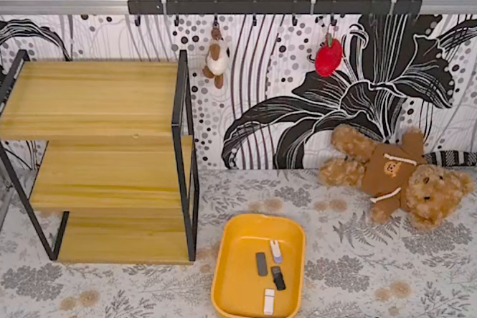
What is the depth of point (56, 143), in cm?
106.6
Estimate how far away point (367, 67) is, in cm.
107.5
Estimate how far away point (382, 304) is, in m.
1.015
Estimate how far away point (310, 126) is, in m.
1.193
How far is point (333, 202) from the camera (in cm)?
118.6
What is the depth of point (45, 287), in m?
1.041
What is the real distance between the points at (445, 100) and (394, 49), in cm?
18.5
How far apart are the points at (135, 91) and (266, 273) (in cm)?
43.4
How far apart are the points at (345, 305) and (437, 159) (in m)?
0.468
